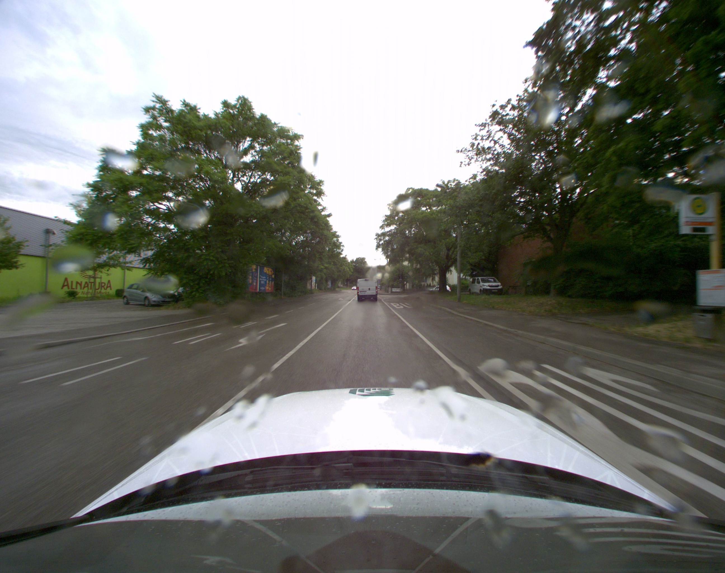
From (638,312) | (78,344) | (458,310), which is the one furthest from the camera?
(458,310)

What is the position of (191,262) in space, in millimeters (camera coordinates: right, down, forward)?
(-11346, -1409, 17461)

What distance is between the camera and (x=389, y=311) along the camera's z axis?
15.9 m

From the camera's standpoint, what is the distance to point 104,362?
560 cm

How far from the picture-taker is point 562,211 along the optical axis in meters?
15.4

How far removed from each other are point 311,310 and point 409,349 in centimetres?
1192

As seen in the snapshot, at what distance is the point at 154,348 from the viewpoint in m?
6.90

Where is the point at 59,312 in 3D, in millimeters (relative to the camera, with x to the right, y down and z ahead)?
(-15382, 1387, 13549)

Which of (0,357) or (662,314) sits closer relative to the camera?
(0,357)

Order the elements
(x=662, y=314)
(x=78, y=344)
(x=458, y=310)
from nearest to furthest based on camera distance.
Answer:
(x=78, y=344) < (x=662, y=314) < (x=458, y=310)

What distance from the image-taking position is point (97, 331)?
9.25m

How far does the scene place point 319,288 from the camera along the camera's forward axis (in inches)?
2373

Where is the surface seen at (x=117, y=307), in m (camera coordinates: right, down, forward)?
(-15.73, 1.39, 17.06)

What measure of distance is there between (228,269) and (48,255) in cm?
2018

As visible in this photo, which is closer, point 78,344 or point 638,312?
point 78,344

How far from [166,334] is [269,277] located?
21046mm

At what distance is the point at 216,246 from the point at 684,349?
64.4ft

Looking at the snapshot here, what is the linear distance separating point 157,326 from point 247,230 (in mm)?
8577

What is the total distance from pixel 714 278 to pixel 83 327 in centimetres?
1878

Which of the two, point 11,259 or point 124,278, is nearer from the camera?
point 11,259

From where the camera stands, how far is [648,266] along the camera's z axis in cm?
1279

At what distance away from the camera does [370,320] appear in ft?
39.5

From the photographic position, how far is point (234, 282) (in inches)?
776
